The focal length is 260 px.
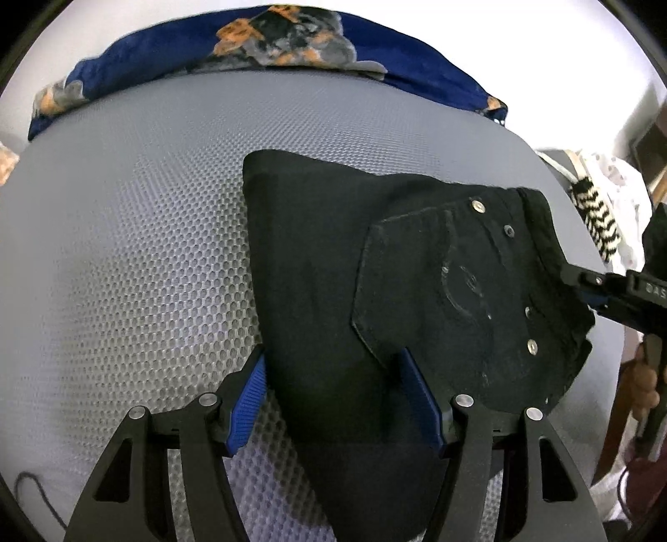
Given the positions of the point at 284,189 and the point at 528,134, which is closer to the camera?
the point at 284,189

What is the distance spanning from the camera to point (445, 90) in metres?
0.361

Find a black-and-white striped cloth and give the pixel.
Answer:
(596, 225)

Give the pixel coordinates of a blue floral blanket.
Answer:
(271,37)

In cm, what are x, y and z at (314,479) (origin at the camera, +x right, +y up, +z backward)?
(-1.0, -9.8, -10.0)

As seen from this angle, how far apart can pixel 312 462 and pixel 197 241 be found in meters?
0.149

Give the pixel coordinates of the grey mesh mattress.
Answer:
(124, 249)

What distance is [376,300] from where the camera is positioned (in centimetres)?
13.4

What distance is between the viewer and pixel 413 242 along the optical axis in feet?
0.504

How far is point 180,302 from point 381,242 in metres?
0.127

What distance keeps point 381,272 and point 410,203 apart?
2.38 inches

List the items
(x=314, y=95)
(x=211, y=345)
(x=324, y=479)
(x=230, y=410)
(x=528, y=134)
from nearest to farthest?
(x=230, y=410)
(x=324, y=479)
(x=211, y=345)
(x=314, y=95)
(x=528, y=134)

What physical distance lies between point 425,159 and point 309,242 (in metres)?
0.220

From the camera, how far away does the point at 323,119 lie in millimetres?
258

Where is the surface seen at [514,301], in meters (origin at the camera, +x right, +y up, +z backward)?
(0.130, -0.014, -0.155)

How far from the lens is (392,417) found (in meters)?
0.110

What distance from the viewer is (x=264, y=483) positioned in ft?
0.316

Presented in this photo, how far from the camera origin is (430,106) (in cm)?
36.0

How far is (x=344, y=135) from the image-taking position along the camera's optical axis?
252 millimetres

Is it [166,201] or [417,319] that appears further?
[166,201]

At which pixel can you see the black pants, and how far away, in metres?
[333,271], 0.135 metres
